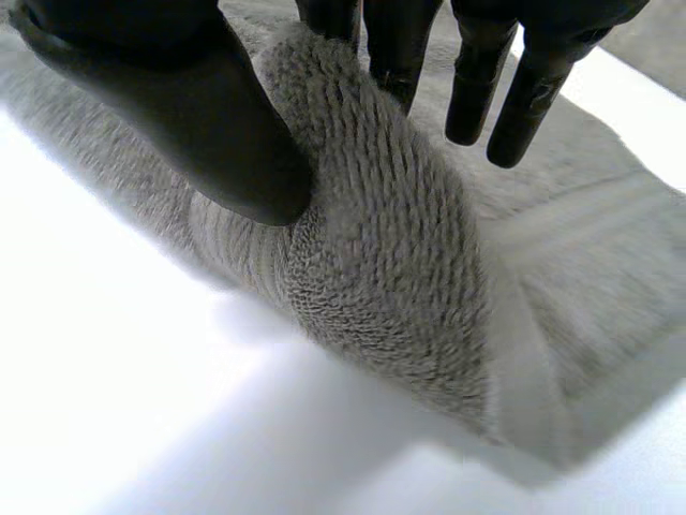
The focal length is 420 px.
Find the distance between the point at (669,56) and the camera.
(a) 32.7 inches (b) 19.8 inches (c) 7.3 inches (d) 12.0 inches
(b)
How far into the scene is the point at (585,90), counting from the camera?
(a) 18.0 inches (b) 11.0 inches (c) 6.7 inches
(a)
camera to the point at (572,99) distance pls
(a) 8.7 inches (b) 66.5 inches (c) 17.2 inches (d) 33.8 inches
(c)
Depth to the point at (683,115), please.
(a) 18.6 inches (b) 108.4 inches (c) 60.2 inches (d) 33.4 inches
(a)
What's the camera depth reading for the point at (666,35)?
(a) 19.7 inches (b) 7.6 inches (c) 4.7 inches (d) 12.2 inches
(a)
